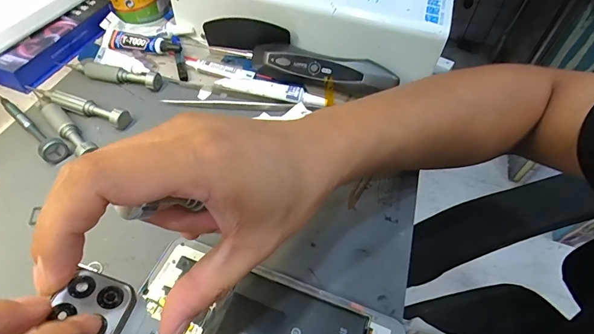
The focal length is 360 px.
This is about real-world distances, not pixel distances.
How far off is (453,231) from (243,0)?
1.132 ft

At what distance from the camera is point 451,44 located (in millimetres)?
1785

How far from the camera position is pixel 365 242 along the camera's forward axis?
10.34 inches

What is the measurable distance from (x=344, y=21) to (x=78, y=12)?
0.956 ft

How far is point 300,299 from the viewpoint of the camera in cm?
22.5

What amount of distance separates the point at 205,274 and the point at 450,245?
14.07 inches

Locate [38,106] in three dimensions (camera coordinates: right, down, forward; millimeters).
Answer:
(-232, -55, 317)

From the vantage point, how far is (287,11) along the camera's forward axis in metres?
0.350

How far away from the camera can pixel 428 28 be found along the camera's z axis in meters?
0.326

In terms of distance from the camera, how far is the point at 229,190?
13.4 centimetres

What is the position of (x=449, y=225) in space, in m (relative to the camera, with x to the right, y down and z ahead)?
(0.180, 0.069, 0.430)

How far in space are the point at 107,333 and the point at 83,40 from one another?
36.4cm

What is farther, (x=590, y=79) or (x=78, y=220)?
(x=590, y=79)

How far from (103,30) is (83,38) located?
23mm

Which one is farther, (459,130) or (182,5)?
(182,5)

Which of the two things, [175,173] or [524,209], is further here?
[524,209]

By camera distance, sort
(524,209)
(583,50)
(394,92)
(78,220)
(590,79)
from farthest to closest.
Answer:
(583,50) → (524,209) → (590,79) → (394,92) → (78,220)

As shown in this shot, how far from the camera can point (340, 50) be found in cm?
36.6

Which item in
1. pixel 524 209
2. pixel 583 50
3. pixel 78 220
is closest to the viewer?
pixel 78 220

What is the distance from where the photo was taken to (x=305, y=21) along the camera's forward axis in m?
0.352

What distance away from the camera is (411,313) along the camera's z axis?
1.827 feet

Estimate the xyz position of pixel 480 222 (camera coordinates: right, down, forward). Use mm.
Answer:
(211, 65, 420)

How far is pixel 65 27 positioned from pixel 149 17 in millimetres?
94
